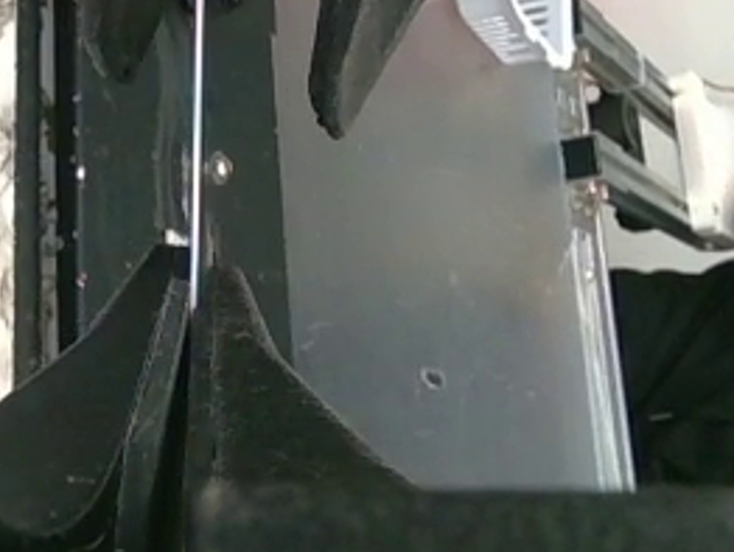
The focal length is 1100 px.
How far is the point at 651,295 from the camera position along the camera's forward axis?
3.589 feet

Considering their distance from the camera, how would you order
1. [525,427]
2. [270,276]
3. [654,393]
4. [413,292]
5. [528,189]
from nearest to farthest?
[270,276] < [413,292] < [525,427] < [528,189] < [654,393]

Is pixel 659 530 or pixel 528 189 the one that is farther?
pixel 528 189

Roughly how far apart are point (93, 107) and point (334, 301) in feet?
0.538

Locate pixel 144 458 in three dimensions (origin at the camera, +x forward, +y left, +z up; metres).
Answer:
(0.083, 0.017, -0.014)

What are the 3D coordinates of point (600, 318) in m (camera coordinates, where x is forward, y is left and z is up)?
(0.839, -0.169, -0.029)

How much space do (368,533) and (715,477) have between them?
1.022 meters

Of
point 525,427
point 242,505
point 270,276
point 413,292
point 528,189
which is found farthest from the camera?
point 528,189

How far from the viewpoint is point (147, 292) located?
0.126 m

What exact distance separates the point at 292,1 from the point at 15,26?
0.185 m

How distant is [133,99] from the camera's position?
39.0 cm

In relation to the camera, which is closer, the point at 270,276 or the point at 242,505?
the point at 242,505

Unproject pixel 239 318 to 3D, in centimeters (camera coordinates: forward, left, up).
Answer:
(11.8, 1.4, -0.4)

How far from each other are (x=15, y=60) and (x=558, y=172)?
0.534 metres

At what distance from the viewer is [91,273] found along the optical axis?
362 millimetres

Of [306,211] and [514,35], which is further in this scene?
[514,35]

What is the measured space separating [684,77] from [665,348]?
10.20 inches

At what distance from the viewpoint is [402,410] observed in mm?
542

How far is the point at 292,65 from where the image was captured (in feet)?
1.612

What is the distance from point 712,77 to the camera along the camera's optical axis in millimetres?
2342

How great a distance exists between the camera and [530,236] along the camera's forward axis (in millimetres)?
737

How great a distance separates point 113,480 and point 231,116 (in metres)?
0.373

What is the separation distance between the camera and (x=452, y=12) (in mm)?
675
